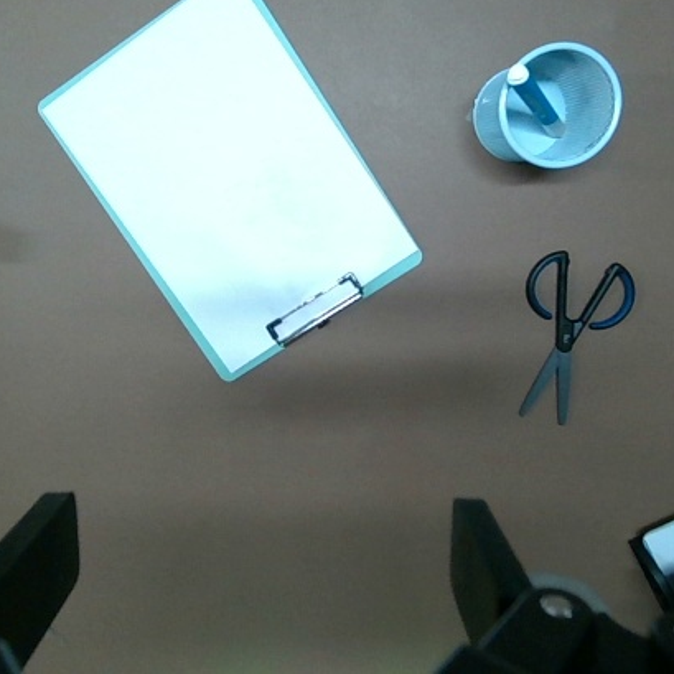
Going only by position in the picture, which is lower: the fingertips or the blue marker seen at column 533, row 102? The fingertips
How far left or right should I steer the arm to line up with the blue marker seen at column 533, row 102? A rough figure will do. Right by 7 inches
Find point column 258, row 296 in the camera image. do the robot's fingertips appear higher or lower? Lower
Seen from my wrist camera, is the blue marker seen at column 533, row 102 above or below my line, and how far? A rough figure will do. Up by 6 inches
